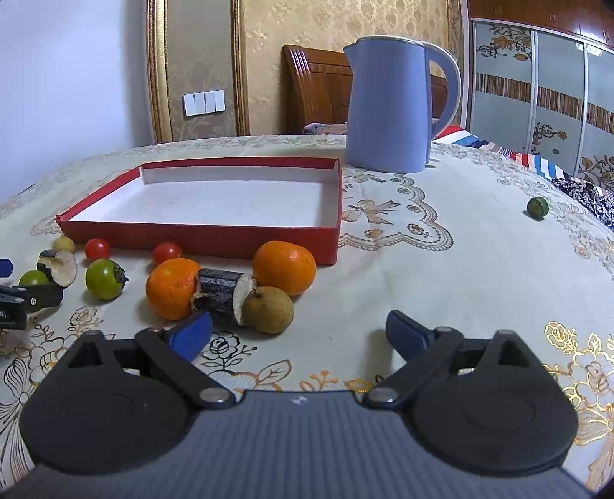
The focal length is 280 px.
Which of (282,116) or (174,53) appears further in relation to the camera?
(282,116)

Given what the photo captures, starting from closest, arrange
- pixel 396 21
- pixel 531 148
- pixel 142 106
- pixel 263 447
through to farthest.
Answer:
1. pixel 263 447
2. pixel 142 106
3. pixel 396 21
4. pixel 531 148

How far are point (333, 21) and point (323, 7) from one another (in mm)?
107

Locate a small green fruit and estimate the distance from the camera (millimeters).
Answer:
(537, 207), 300 millimeters

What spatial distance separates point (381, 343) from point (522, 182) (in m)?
0.530

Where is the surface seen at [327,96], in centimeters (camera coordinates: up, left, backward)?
(73.4, -14.8, -130.2)

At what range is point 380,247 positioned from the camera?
9.81 inches

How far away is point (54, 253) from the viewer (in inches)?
7.62

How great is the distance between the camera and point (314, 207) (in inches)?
12.67

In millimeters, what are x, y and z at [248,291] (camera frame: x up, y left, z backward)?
(-30, 31, -172)

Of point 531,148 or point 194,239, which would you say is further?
point 531,148

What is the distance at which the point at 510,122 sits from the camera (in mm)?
2468

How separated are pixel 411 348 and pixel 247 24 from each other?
1.380m

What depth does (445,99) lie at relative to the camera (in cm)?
206.6

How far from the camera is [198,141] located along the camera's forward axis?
28.15 inches

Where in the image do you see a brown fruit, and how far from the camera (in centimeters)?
(269, 309), 16.1 centimeters

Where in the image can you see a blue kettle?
(392, 104)

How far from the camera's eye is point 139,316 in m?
0.180

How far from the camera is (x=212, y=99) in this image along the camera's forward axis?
1.022 meters

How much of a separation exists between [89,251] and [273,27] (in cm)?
133.4
